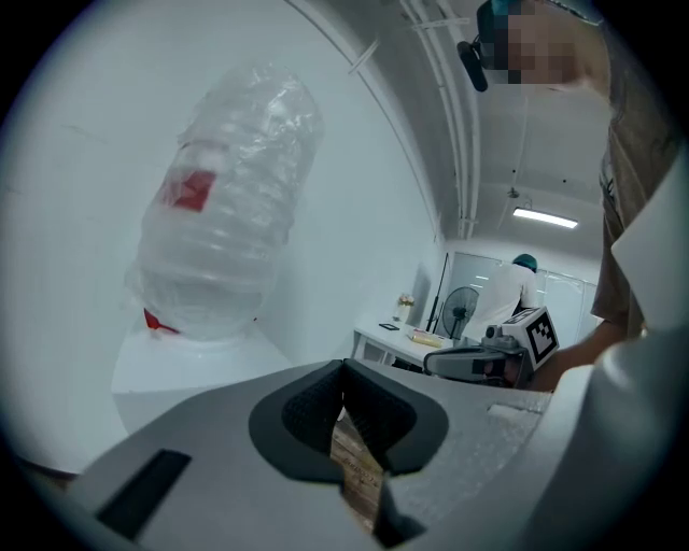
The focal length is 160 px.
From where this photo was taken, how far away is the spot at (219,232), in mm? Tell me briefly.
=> Along the camera's viewing axis, the spot at (219,232) is 181 mm out.
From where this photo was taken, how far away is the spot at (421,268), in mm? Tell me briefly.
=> Along the camera's viewing axis, the spot at (421,268) is 2066 mm out.
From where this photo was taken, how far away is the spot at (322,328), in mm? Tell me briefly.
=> Along the camera's viewing axis, the spot at (322,328) is 777 mm out.
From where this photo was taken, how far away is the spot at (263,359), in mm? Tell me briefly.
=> Along the camera's viewing axis, the spot at (263,359) is 274 mm out.
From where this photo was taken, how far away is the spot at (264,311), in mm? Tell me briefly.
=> Along the camera's viewing axis, the spot at (264,311) is 523 mm out.
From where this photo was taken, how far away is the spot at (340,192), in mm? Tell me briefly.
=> Along the camera's viewing axis, the spot at (340,192) is 691 mm out.
